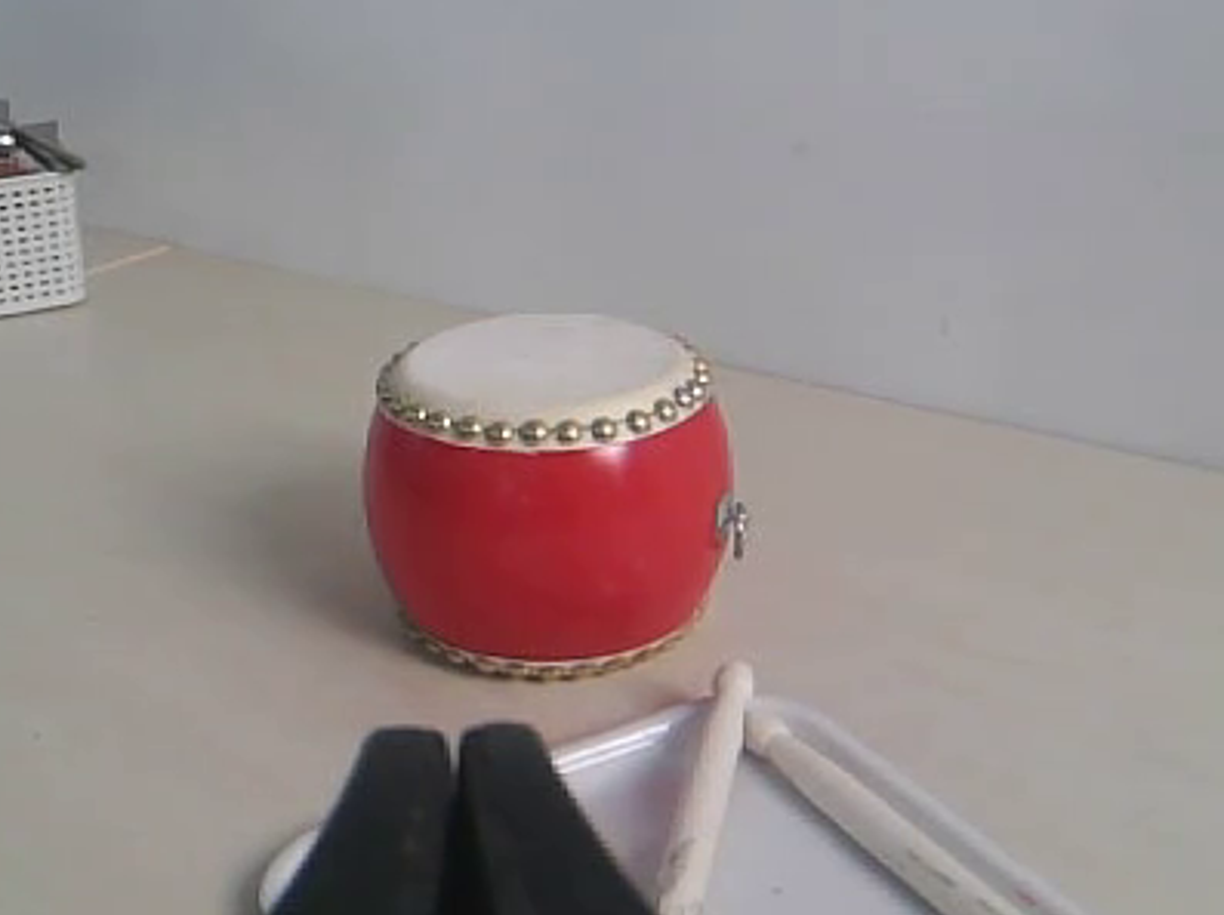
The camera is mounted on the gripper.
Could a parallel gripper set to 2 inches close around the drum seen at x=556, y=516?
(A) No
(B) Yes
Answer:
(A) No
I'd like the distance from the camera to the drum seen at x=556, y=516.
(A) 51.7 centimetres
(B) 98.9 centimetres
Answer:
(A) 51.7 centimetres
